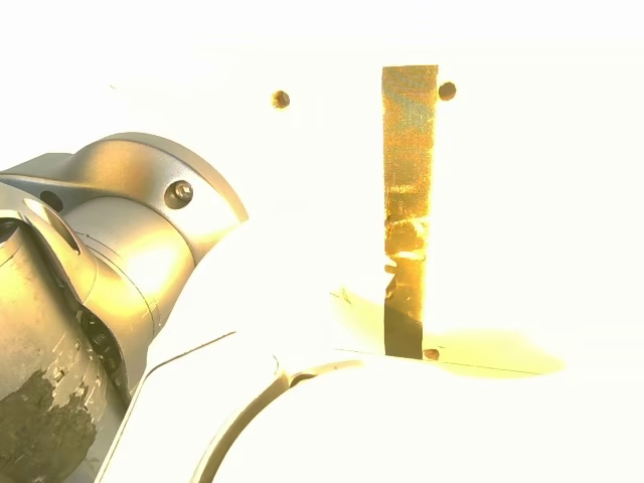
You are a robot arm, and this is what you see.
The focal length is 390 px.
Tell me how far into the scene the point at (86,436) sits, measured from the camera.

13.2 cm

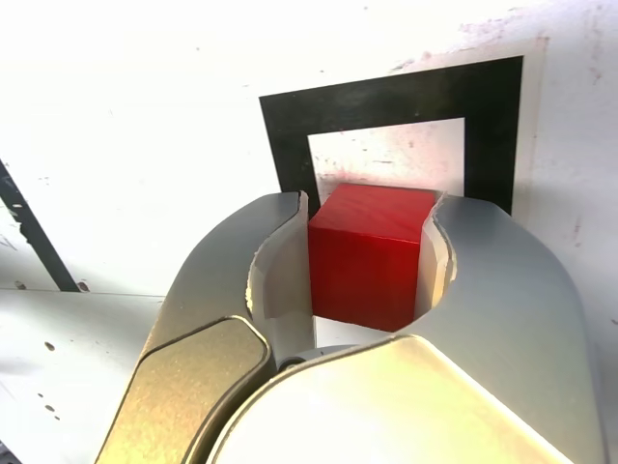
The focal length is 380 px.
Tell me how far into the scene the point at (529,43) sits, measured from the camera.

12.2 cm

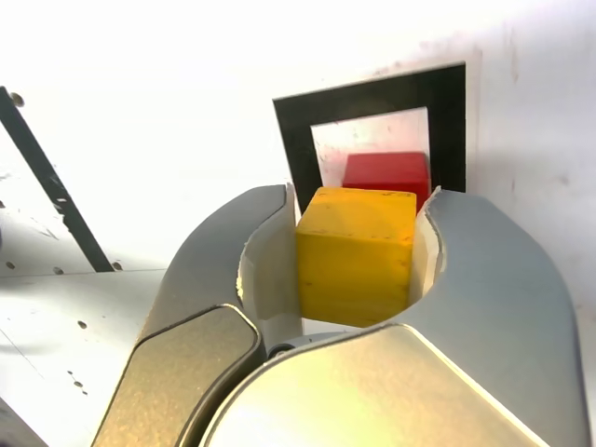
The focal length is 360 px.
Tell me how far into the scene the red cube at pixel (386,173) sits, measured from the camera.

17.4 cm

